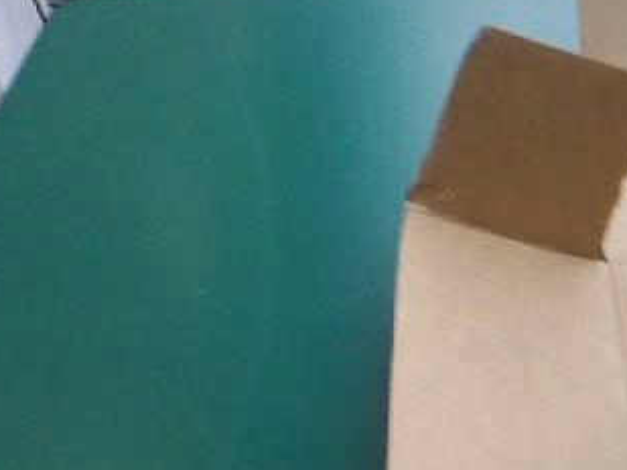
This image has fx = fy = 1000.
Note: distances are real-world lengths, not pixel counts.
### Can you measure the point at (230,43) to the point at (214,136)? A rough figure will do. Use a full sentence.
A straight line from the point at (230,43) to the point at (214,136) would be 4 in long.

### Tell me the distance from the viewpoint to the point at (214,136). A rough figure will do. Use a full sentence.
From the viewpoint of this photo, the point at (214,136) is 24 in away.

### whats closer to the camera the point at (345,49) or the point at (252,402)
Use a full sentence.
Checking the point at (345,49) against the point at (252,402), the one with less depth is the point at (252,402).

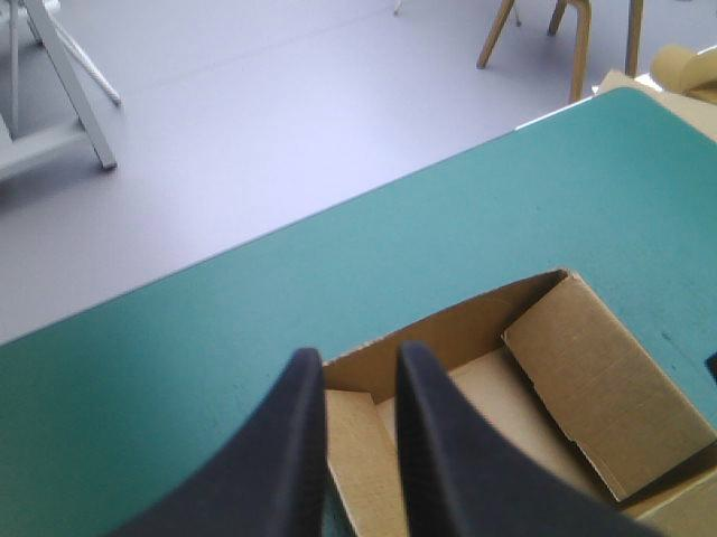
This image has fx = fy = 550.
### Can you measure the point at (118,484) to the box near (560,359)? A rough figure will do. Use a full sentence.
A straight line from the point at (118,484) to the box near (560,359) would be 17 in long.

### Tell me the distance from the viewpoint to the box near (560,359). A rough figure will do. Use a full sentence.
From the viewpoint of this photo, the box near (560,359) is 21 in away.

### whats closer to the camera the point at (356,322) or the point at (177,130)
Use a full sentence.
Checking the point at (356,322) against the point at (177,130), the one with less depth is the point at (356,322).

